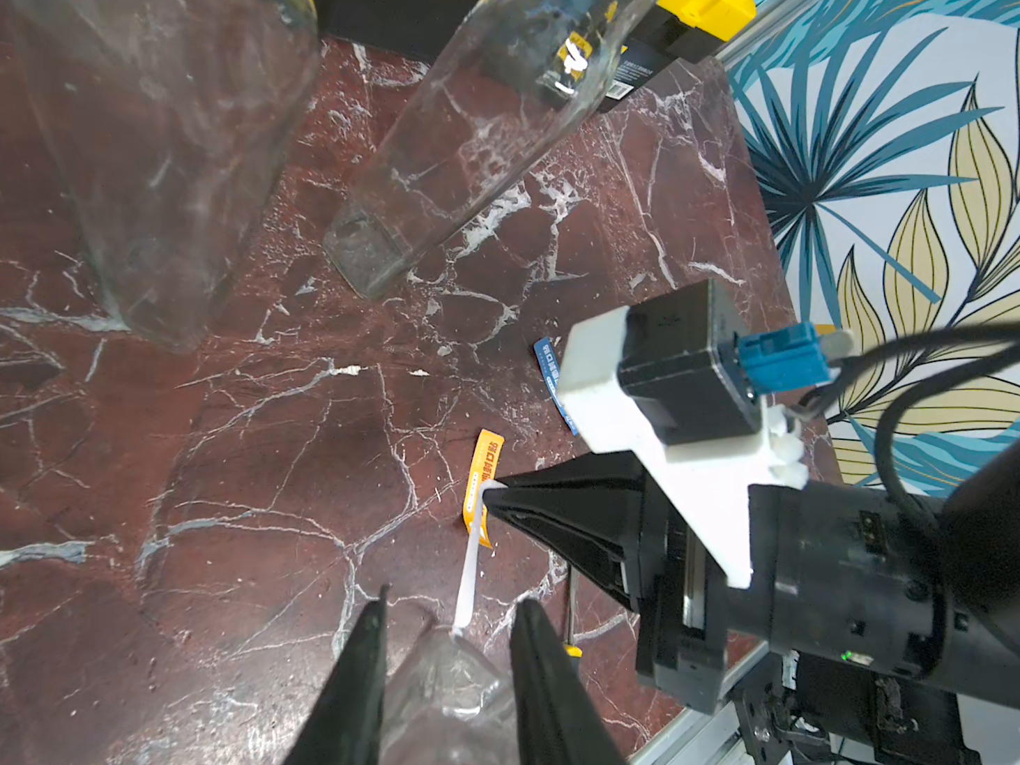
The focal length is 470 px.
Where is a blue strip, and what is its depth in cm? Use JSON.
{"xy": [546, 359], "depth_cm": 40.0}
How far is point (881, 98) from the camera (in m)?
0.626
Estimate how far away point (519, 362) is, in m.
0.386
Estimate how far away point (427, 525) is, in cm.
31.3
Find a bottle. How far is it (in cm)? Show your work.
Position in the image: (519, 77)
Endpoints: (446, 46), (565, 134)
Apparent size = √((565 - 446)² + (134 - 46)²) = 148 px
Physical size ≈ 5.5 cm
Distance from the camera = focal length × physical size / apparent size = 470 × 5.5 / 148 = 17.5 cm
